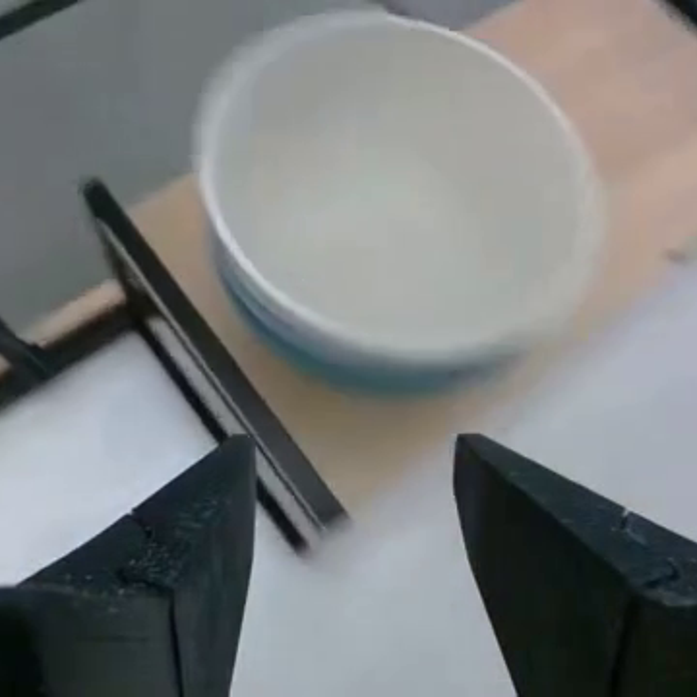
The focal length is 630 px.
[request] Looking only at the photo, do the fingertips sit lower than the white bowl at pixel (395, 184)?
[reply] Yes.
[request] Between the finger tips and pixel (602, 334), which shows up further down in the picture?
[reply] In the picture, the finger tips appear further down.
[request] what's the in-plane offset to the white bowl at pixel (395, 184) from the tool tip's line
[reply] The end effector points straight at the white bowl at pixel (395, 184) after shifting 3.0 centimeters right and 3.3 centimeters up.
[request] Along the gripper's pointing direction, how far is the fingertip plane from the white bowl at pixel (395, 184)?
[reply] The gripper's remaining advance to be level with the white bowl at pixel (395, 184) is 17.8 centimeters.
